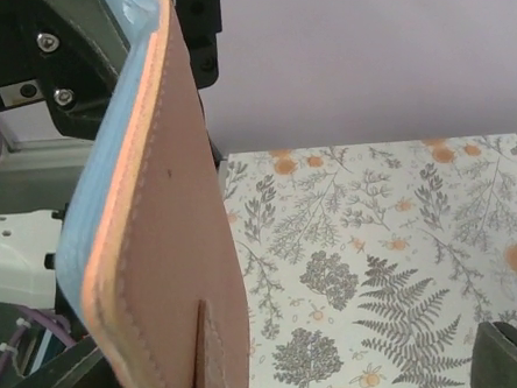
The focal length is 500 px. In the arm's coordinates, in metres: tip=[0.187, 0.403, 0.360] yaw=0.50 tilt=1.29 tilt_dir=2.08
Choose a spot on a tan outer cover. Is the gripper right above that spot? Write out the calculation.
Tan outer cover: pixel (162, 286)
Where the gripper would land: below the image
Gap right in the image ≈ -0.021 m
Gap up in the image ≈ -0.003 m
Image right, in the arm's axes = (cos(yaw), sin(yaw)) = (cos(0.50), sin(0.50)) = (0.878, 0.479)
Image up, in the arm's axes = (-sin(yaw), cos(yaw)) = (-0.479, 0.878)
Move = gap right × image right + gap up × image up = -0.021 × (0.878, 0.479) + (-0.003) × (-0.479, 0.878) = (-0.017, -0.013) m
New position = tip + move = (0.187, 0.403) + (-0.017, -0.013) = (0.170, 0.390) m
Length of the move = √((-0.017)² + (-0.013)²) = 0.021 m
Lined up (within 0.02 m)? 0.021 ≥ 0.02, so no
